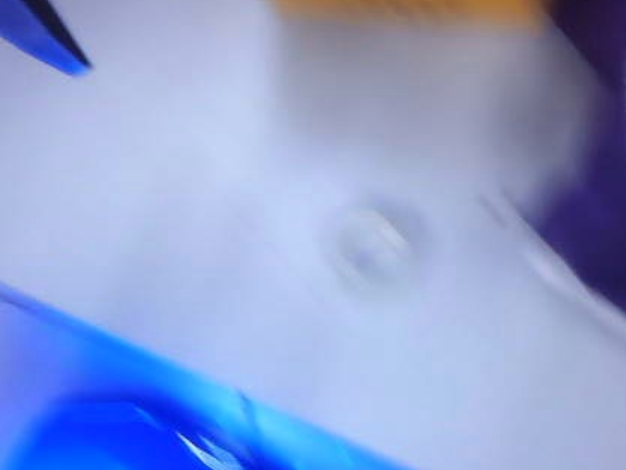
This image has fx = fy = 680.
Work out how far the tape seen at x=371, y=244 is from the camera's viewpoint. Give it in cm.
About 37.6 centimeters

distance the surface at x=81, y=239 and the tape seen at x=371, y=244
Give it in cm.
About 16.9 centimeters

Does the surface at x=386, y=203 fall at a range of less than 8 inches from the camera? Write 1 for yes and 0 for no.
0

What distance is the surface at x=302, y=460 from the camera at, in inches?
About 42.5 inches

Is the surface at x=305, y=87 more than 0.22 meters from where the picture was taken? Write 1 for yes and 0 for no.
1

